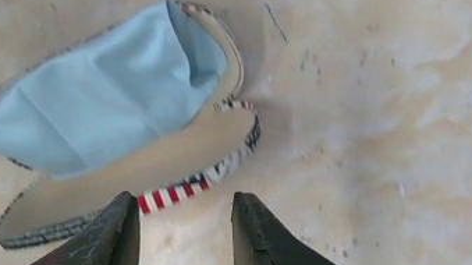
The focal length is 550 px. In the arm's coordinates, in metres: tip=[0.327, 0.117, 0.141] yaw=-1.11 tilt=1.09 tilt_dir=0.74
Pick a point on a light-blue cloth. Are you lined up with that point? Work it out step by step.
Light-blue cloth: pixel (128, 88)
Where the gripper would land if it went straight down: (316, 207)
Gap right in the image ≈ -0.082 m
Gap up in the image ≈ 0.058 m
Image right, in the arm's axes = (cos(yaw), sin(yaw)) = (cos(-1.11), sin(-1.11)) = (0.445, -0.896)
Image up, in the arm's axes = (-sin(yaw), cos(yaw)) = (0.896, 0.445)
Move = gap right × image right + gap up × image up = -0.082 × (0.445, -0.896) + 0.058 × (0.896, 0.445) = (0.015, 0.099) m
New position = tip + move = (0.327, 0.117) + (0.015, 0.099) = (0.342, 0.216) m
Length of the move = √(0.015² + 0.099²) = 0.100 m
Lined up (within 0.02 m)? 0.100 ≥ 0.02, so no
